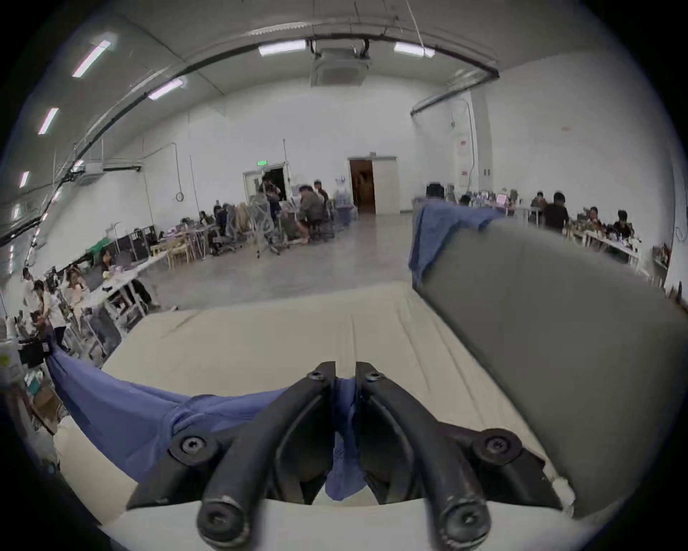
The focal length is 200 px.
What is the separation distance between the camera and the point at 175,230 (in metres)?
4.33

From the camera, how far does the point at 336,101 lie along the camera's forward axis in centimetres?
502.6

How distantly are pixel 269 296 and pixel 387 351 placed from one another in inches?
77.01

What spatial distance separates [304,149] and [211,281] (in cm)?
498.8

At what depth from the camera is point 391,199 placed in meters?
6.69

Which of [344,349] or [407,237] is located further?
[407,237]

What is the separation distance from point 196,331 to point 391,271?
2379 mm

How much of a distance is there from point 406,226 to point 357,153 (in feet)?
9.93

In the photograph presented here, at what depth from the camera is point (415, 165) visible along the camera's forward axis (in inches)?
245.01

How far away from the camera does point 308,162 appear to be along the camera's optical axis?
19.132ft

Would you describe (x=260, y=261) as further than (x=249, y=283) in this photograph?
Yes

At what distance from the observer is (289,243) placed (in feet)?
13.53

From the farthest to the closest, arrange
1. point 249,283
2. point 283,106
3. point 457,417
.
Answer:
point 283,106 → point 249,283 → point 457,417

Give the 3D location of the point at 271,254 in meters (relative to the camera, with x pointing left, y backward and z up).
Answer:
(1.430, -3.824, 0.422)

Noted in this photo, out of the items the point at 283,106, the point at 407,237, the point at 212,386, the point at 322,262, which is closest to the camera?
the point at 212,386

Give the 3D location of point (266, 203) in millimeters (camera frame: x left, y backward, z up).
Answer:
(1343, -3248, 1261)

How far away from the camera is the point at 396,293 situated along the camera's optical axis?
1125 millimetres

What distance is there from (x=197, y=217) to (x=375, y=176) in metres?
6.44

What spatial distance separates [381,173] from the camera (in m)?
6.25

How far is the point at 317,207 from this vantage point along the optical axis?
153.18 inches

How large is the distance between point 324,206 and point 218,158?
468.3 cm

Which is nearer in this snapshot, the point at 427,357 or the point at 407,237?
the point at 427,357

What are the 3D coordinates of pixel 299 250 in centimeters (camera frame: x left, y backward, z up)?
(85.6, -386.9, 48.6)
